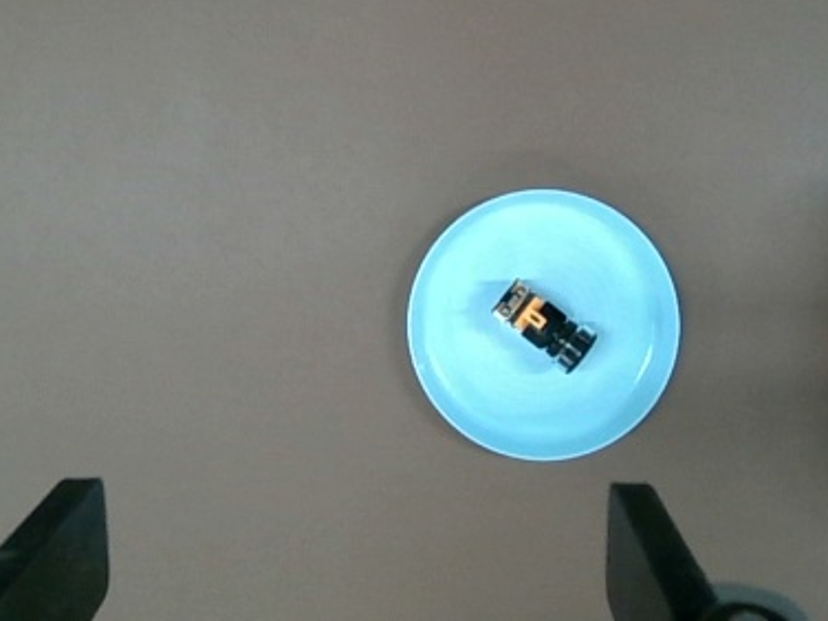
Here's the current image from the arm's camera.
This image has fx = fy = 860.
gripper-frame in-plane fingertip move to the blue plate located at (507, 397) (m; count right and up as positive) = +0.078, -0.109
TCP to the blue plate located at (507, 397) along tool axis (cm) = 42.7
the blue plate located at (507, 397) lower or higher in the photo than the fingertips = higher
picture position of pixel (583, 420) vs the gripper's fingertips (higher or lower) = higher
